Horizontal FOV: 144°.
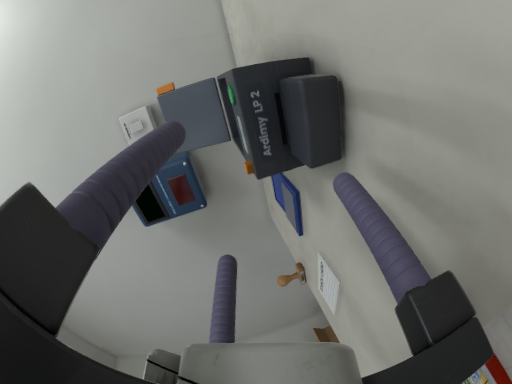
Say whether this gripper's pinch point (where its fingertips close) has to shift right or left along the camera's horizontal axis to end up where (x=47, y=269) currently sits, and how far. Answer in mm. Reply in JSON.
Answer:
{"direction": "left", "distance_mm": 34}

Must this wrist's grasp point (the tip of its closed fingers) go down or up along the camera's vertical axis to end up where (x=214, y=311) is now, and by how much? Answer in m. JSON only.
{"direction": "down", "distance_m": 0.078}

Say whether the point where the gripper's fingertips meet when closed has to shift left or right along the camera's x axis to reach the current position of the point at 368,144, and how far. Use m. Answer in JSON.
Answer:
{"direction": "right", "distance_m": 0.093}

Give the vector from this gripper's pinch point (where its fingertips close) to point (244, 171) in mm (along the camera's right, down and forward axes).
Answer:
(-32, -69, 507)

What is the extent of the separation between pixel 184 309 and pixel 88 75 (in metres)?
1.146

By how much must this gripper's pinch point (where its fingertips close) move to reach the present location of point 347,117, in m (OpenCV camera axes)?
(0.083, -0.067, 0.014)

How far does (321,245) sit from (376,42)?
295 millimetres

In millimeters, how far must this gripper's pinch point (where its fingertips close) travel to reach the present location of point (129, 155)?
91

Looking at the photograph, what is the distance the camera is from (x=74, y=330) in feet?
2.932

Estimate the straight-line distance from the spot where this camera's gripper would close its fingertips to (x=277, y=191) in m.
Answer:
0.354

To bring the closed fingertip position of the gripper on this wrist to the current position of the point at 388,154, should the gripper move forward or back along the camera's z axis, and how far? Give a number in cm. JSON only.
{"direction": "back", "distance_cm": 1.9}

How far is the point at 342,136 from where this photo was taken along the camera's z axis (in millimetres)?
172

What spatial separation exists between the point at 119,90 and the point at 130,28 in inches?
7.02

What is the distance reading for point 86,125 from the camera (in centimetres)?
42.8

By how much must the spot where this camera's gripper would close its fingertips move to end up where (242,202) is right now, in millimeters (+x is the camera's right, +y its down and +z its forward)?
(-42, 33, 564)

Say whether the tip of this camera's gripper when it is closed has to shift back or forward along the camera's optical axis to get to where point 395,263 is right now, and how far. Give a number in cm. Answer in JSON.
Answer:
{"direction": "back", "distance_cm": 7.7}

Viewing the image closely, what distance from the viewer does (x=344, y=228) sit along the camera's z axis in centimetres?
22.4

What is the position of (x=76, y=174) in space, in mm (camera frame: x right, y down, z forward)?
(-584, -57, 480)

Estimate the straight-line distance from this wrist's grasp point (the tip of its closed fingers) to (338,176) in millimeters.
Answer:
62

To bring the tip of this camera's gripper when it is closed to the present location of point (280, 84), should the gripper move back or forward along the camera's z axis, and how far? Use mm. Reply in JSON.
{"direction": "forward", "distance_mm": 29}
